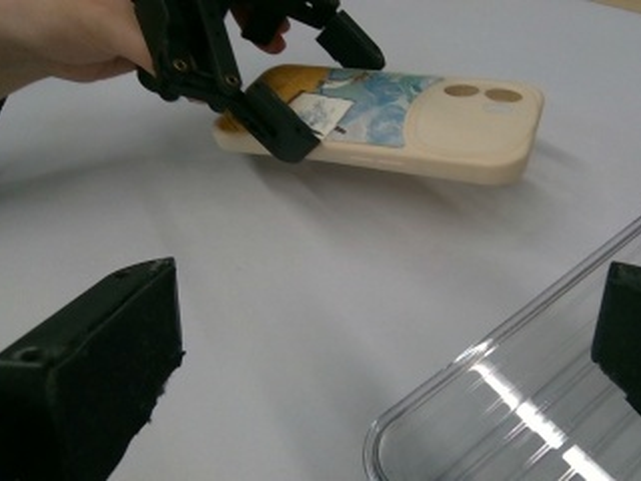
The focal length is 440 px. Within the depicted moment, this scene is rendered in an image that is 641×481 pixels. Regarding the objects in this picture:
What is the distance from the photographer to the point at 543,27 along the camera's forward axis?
34.6cm

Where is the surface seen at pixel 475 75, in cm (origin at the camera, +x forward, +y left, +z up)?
(31.9, -11.6, 12.4)

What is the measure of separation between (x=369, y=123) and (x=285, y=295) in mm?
95

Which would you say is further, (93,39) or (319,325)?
(93,39)

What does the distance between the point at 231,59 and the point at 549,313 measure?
18.3 cm

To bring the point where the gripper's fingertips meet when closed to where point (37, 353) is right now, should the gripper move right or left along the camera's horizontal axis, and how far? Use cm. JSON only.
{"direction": "left", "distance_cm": 5.2}

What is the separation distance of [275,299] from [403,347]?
0.229ft

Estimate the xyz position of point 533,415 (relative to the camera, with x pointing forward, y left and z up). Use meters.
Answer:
(0.160, -0.081, -0.066)

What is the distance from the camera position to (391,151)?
0.644 ft

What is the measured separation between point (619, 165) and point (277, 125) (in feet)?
0.618

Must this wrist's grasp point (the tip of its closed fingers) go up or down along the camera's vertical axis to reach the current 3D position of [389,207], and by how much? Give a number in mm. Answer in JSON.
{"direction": "up", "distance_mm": 25}

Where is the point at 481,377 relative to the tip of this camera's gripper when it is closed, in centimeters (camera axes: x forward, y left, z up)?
(6.1, -5.1, -4.9)

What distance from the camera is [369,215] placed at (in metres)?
0.247

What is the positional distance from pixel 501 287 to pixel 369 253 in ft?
0.221

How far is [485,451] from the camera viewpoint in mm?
155

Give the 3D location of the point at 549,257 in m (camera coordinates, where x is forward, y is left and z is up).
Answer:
(0.203, -0.110, -0.008)

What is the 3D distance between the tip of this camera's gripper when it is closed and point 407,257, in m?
0.114

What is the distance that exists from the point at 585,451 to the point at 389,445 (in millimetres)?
69

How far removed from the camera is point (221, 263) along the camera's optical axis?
9.71 inches

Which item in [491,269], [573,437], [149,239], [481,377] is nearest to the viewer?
[573,437]

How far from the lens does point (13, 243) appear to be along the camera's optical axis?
301 mm

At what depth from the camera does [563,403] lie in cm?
15.9

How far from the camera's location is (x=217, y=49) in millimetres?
199

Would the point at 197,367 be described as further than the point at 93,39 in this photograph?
No

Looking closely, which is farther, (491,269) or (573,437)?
(491,269)

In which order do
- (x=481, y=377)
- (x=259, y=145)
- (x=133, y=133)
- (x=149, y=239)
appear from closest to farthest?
(x=481, y=377) → (x=259, y=145) → (x=149, y=239) → (x=133, y=133)

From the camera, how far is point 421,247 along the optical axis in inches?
8.81
